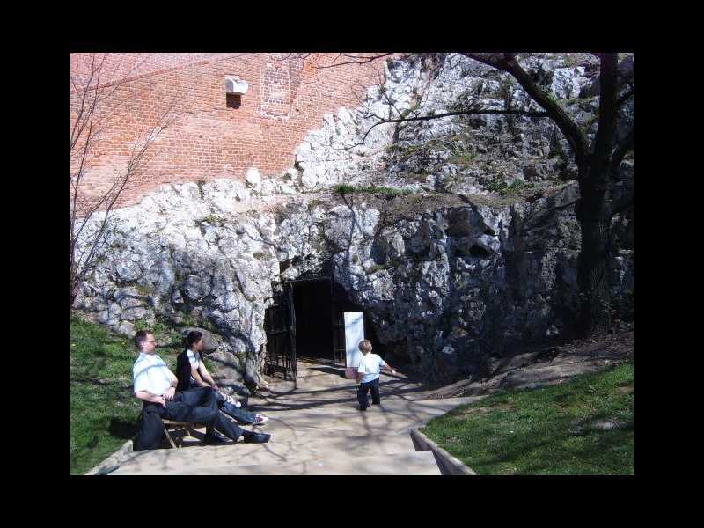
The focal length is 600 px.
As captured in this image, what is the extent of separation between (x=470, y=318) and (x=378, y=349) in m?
2.64

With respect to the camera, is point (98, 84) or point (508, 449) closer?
point (508, 449)

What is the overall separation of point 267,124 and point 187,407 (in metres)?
8.81

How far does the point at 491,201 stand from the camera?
42.5ft

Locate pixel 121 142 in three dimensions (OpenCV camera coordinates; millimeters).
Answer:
(-4398, -2329, 11461)

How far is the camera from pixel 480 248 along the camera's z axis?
12.6m

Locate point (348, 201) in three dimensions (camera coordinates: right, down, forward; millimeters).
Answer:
(-71, -1425, 13773)

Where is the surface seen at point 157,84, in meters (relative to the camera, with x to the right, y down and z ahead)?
(-3.89, -3.58, 11.98)

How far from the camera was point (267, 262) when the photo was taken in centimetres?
1238

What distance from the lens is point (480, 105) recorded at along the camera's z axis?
15656 millimetres

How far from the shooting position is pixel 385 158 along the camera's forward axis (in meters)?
15.7

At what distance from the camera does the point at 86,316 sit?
34.4 feet

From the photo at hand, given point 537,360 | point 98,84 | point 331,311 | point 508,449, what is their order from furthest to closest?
1. point 331,311
2. point 98,84
3. point 537,360
4. point 508,449

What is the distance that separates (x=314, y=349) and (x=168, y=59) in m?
7.68

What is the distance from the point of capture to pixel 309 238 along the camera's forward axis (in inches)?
522

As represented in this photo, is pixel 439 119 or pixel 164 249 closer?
pixel 164 249

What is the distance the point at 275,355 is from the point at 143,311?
3115mm

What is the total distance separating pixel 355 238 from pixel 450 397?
496 cm

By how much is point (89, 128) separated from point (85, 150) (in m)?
0.45

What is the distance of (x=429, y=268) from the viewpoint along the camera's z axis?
12.8m

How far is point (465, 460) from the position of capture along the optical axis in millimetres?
5098

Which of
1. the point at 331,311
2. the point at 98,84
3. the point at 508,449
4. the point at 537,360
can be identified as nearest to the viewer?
the point at 508,449
